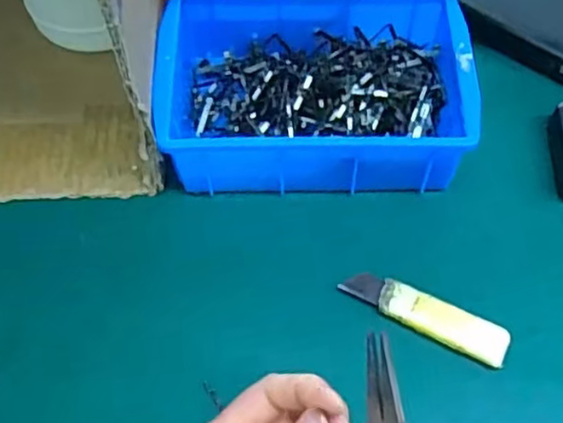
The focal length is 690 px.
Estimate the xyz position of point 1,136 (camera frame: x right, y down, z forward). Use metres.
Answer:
(-0.195, -0.052, 0.496)

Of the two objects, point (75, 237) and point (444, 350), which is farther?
point (75, 237)

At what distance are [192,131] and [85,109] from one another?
84mm

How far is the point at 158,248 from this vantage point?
0.458 metres

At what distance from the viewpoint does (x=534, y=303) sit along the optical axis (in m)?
0.428

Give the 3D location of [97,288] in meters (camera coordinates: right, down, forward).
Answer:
(-0.119, 0.050, 0.450)

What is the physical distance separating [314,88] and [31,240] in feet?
0.700

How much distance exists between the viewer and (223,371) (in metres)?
0.444

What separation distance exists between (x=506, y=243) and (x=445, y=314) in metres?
0.078

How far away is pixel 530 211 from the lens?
46.3 centimetres

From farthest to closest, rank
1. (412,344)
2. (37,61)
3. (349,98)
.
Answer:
(37,61) → (349,98) → (412,344)

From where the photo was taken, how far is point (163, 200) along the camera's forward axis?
1.540 feet

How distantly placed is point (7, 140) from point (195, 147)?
153 mm

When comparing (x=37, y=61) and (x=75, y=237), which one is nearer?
(x=75, y=237)

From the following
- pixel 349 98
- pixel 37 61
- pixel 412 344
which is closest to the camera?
pixel 412 344

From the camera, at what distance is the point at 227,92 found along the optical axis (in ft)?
1.636

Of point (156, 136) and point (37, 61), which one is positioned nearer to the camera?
point (156, 136)

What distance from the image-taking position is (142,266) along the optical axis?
45.5cm

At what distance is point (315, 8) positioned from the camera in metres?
0.498

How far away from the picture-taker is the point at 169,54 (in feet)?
1.509

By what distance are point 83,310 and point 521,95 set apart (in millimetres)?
350

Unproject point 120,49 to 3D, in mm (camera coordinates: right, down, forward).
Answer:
(-79, -80, 349)

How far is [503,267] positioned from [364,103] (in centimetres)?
14.3
